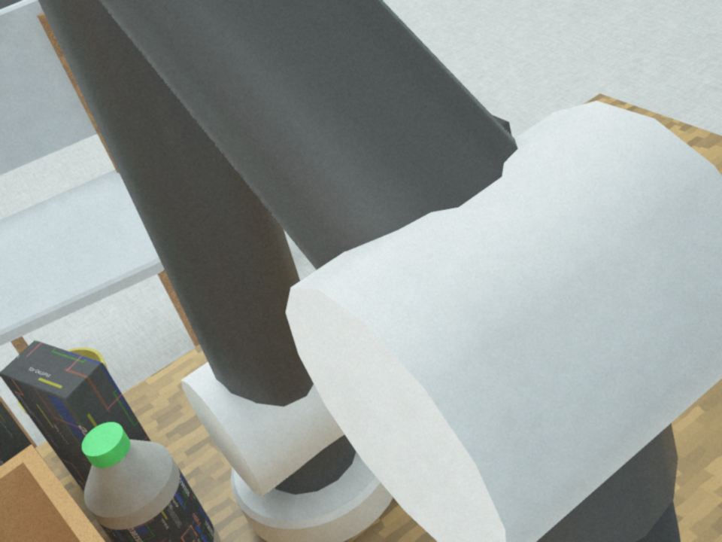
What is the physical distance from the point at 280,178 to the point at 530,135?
0.266ft

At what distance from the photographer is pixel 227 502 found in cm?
74.6

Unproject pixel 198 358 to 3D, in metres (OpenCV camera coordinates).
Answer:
(-0.160, 0.087, 0.900)

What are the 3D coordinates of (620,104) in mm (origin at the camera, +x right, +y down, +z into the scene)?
(300, -193, 1054)

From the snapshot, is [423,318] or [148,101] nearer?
[423,318]

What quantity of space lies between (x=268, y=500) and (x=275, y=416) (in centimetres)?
10.2

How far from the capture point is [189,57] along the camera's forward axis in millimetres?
302

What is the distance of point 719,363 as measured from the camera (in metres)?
0.270

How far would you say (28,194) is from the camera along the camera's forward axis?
3.024 metres

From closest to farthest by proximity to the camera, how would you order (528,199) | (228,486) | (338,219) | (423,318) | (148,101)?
(423,318) → (528,199) → (338,219) → (148,101) → (228,486)

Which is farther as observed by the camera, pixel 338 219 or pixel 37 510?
pixel 37 510

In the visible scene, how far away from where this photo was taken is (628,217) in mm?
251

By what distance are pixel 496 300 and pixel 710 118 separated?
228.6cm

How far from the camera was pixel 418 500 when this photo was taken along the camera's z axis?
287mm

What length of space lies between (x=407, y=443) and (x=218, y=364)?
35.6cm

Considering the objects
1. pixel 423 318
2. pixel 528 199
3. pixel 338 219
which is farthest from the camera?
pixel 338 219

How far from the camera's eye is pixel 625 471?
0.278 meters

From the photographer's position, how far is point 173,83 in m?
0.318

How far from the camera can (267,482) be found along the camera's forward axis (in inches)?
24.91

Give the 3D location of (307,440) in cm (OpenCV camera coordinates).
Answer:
(-3.8, 11.8, 63.6)

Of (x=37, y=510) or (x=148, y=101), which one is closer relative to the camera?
(x=148, y=101)

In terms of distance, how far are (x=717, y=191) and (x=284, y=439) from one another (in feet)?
1.381

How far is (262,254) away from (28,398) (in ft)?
0.879
